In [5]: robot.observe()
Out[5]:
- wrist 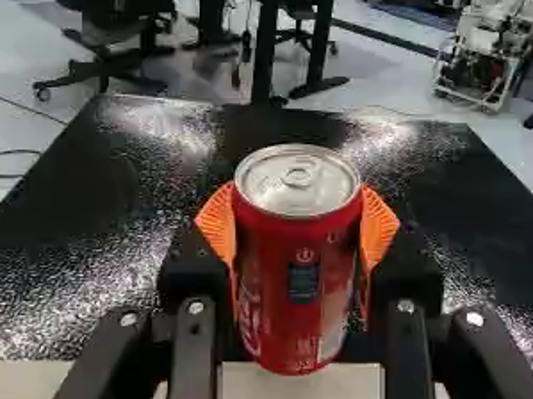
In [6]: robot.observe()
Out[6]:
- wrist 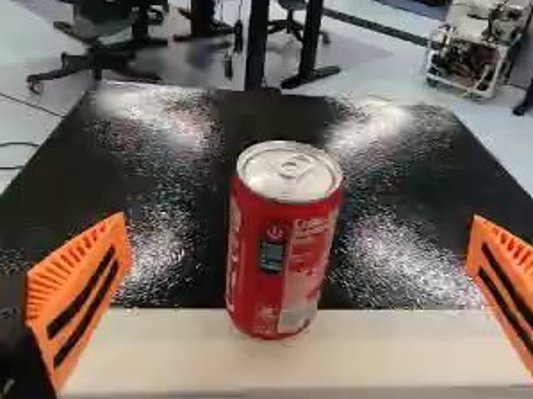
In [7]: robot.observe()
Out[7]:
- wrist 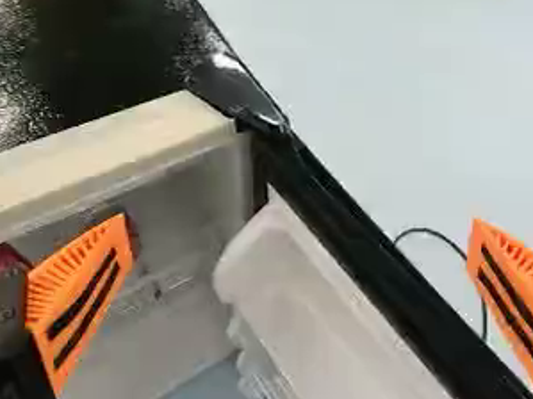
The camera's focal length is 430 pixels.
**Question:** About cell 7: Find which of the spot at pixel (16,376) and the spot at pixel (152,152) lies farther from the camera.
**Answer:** the spot at pixel (152,152)

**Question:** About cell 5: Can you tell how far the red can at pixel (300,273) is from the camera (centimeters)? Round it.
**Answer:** 18 cm

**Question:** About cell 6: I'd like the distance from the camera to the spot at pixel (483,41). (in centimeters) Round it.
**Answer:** 257 cm

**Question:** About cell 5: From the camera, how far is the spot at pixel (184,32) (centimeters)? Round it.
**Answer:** 341 cm

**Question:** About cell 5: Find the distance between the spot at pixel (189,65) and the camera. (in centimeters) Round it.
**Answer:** 286 cm

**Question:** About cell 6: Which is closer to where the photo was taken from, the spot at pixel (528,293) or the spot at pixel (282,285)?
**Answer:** the spot at pixel (528,293)

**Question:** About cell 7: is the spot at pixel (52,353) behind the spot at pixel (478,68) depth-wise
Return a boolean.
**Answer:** false

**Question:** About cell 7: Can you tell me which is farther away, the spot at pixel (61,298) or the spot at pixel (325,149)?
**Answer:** the spot at pixel (325,149)

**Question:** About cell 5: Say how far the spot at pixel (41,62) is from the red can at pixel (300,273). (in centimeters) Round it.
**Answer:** 285 cm

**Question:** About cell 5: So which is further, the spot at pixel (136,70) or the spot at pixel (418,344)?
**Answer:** the spot at pixel (136,70)

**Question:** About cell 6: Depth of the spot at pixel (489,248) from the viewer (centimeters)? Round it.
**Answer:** 16 cm

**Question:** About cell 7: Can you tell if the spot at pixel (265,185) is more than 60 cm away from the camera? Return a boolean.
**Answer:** false

